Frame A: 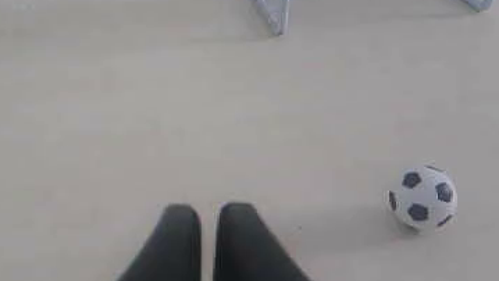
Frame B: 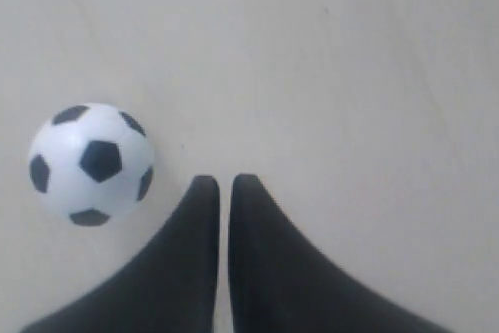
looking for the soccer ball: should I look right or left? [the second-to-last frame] right
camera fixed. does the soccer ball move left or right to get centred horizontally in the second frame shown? right
